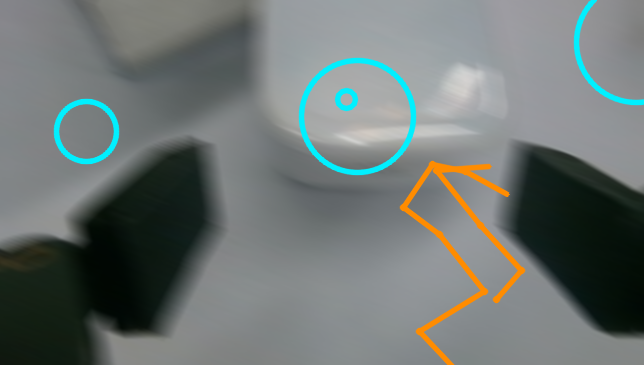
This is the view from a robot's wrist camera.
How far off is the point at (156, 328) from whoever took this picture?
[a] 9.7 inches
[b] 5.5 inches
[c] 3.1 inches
c
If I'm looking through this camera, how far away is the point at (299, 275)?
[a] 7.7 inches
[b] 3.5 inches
a
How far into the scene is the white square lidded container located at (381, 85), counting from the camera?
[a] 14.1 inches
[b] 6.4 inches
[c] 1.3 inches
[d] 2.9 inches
b
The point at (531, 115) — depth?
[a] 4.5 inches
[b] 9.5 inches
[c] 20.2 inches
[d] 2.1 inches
b
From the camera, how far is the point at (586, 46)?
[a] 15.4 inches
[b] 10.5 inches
b
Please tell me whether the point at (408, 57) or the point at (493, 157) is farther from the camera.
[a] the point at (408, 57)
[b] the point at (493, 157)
b
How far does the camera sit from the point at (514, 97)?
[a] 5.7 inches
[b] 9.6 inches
b
